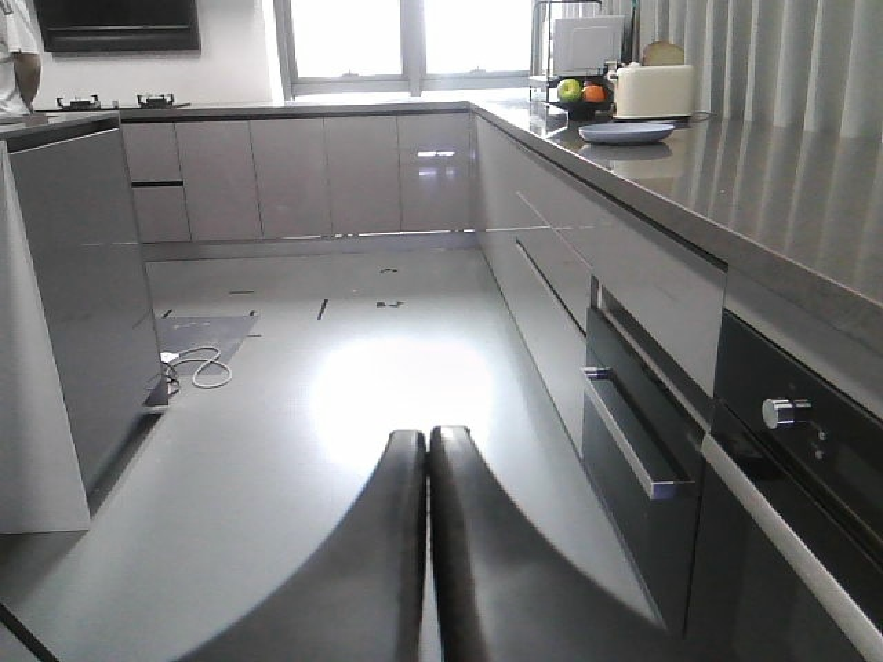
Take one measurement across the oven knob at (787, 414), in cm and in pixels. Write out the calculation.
Real size ≈ 4.7 cm
Endpoints: (762, 414), (809, 414)
Size in the image = 809 - 762 = 47 px
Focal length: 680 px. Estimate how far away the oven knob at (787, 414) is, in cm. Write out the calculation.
Depth = focal length × real size / size in the image = 680 × 4.7 / 47 = 68.0 cm
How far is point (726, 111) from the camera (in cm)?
204.3
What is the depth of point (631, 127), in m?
1.674
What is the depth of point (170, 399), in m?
2.229
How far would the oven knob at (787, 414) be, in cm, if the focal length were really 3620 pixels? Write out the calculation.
Depth = focal length × real size / size in the image = 3620 × 4.7 / 47 = 362.0 cm
